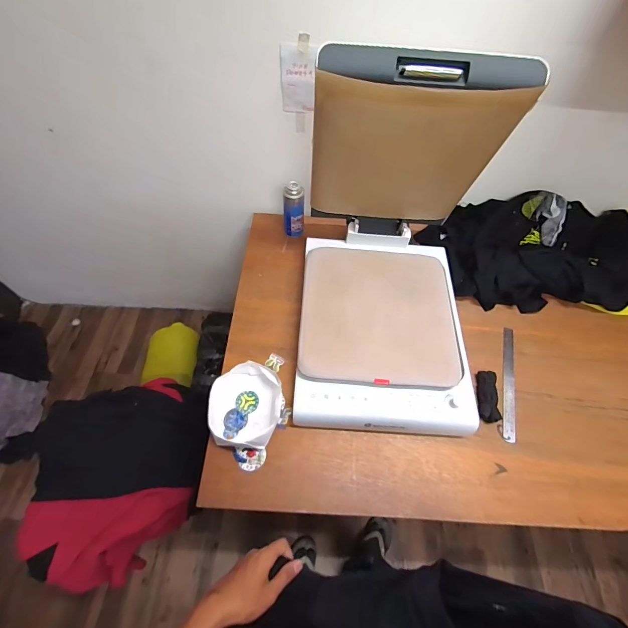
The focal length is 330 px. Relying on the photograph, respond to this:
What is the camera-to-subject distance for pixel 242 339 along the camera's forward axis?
35.62 inches

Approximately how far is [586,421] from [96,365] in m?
1.98

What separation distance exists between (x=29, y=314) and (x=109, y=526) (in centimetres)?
151.0

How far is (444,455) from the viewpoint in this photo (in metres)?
0.79

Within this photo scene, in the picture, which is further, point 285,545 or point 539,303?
point 539,303

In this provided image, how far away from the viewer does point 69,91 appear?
1.31 meters

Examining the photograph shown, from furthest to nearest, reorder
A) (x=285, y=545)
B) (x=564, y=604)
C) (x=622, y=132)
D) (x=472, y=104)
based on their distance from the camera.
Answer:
(x=622, y=132) → (x=472, y=104) → (x=285, y=545) → (x=564, y=604)

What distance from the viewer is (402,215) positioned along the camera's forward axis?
0.93m

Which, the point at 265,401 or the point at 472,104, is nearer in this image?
the point at 472,104

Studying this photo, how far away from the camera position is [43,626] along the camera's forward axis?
1149 mm

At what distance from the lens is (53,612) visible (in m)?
1.17

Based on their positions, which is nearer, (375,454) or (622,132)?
(375,454)

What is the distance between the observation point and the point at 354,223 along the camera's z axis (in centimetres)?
96.7

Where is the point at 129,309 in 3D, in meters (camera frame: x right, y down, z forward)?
(-1.018, -0.026, 1.823)

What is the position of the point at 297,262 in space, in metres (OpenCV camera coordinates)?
(-0.054, -0.166, 1.053)

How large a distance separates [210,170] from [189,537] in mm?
1692

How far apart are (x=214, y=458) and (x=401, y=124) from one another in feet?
2.70

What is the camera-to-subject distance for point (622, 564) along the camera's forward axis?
1.38 m

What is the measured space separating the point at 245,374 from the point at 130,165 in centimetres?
135.9

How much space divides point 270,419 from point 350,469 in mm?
216

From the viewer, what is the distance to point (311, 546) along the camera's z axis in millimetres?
1313

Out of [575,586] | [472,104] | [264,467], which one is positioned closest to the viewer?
[472,104]

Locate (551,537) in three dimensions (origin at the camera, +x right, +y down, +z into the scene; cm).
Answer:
(99.6, 93.7, 138.4)
